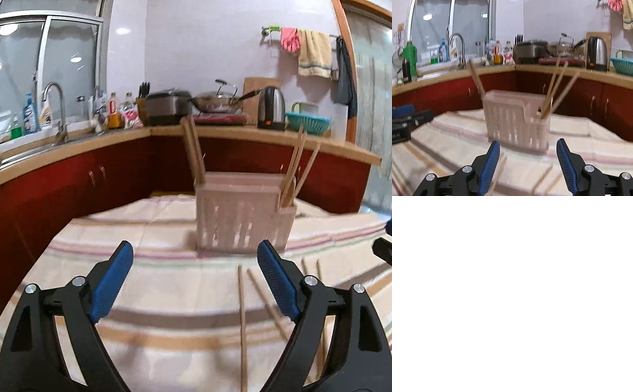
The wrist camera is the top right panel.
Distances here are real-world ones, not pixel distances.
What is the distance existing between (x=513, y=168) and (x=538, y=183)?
3.00 inches

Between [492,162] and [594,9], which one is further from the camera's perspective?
[594,9]

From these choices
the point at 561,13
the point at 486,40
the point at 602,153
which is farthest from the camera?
the point at 486,40

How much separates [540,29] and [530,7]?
431 millimetres

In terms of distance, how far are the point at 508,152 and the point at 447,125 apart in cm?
32.8

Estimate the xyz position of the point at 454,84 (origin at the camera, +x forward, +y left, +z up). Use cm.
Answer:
(83.3, 39.2, 9.6)

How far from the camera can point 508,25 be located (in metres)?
1.586

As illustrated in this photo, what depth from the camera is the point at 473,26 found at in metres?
1.509

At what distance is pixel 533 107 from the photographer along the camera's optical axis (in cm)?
34.9

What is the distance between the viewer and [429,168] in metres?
0.276

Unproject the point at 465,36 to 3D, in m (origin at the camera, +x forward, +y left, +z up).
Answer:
(1.472, 0.611, 0.786)

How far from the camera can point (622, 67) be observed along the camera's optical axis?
0.639 meters

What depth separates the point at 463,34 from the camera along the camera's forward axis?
1.453m

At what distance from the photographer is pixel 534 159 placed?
31.0 cm

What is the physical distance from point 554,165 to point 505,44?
4.603ft

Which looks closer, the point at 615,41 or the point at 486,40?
the point at 615,41

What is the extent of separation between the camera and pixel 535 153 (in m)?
0.321

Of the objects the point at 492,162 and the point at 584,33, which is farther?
the point at 584,33

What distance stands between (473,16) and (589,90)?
5.440ft

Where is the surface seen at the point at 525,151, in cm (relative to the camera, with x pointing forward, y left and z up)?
(33.0, -3.4, -14.0)

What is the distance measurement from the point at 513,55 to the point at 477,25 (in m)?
0.724

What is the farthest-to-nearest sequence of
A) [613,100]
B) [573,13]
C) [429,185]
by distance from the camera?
[573,13] → [613,100] → [429,185]

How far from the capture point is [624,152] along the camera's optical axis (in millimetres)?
265
